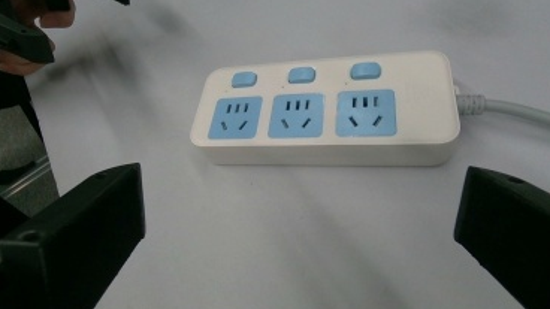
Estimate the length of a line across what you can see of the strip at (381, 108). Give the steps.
Real size ≈ 20.7 cm
Edges: (198, 108), (531, 108)
Size in pixels = 531 - 198 = 333 px
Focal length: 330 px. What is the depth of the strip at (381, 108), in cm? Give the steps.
Depth = focal length × real size / size in pixels = 330 × 20.7 / 333 = 20.5 cm
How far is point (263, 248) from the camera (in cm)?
20.1
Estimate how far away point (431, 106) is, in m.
0.186
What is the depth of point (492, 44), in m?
0.231
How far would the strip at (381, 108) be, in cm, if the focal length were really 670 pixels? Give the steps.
Depth = focal length × real size / size in pixels = 670 × 20.7 / 333 = 41.6 cm
